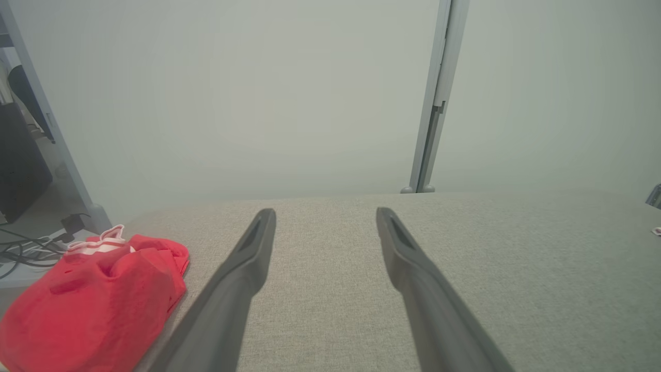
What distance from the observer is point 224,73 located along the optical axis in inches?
23.71

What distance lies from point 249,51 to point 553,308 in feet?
2.264

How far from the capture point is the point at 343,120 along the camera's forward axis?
68.7cm

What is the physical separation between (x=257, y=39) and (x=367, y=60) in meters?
0.266

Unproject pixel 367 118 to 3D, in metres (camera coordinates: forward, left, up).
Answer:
(0.692, -0.105, 0.166)

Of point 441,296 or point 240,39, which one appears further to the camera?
point 240,39

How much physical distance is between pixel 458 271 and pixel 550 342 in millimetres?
102

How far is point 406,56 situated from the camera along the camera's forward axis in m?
0.633

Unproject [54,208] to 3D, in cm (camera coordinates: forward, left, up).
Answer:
(112.8, 128.9, -13.7)

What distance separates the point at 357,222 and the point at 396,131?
1.341ft

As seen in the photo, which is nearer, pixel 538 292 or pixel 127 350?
pixel 127 350

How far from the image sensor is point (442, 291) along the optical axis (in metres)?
0.066

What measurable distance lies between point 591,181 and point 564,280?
0.849m

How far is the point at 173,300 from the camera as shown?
25.2 centimetres

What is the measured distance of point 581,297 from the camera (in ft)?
0.867

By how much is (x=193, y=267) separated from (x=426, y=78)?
66.8 cm

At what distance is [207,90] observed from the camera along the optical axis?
0.614 meters

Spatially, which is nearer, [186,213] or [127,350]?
[127,350]

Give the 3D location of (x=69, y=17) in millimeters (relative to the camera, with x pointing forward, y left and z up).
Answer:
(502, 555, 347)

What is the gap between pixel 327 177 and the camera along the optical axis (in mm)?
754

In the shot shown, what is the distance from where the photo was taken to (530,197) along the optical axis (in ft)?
1.621

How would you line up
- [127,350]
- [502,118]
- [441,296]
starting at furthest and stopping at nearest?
[502,118] > [127,350] > [441,296]

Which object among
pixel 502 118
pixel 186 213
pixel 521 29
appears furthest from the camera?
pixel 502 118
